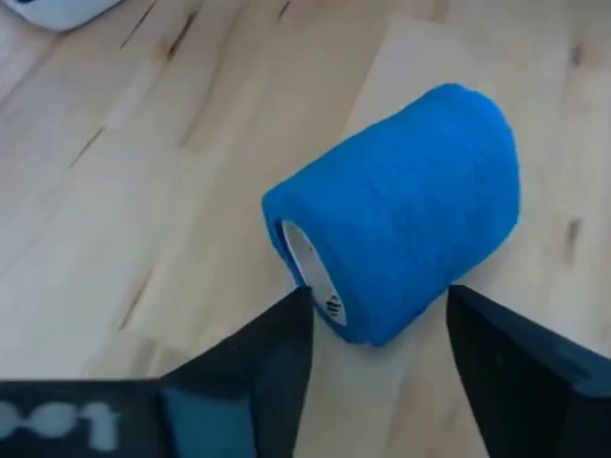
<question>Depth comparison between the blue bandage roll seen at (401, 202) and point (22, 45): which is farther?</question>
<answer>Point (22, 45) lies farther out.</answer>
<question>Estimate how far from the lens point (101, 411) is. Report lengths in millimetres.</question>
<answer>It's roughly 36 millimetres from the lens.</answer>
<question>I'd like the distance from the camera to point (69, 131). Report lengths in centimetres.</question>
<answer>Approximately 16.4 centimetres.</answer>
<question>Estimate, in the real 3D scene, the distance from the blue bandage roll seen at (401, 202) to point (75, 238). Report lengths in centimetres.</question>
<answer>Just about 11.2 centimetres.</answer>
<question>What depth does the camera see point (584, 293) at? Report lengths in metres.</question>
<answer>About 0.114 metres.</answer>
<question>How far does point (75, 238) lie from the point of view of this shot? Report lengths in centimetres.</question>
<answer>About 14.5 centimetres from the camera.</answer>
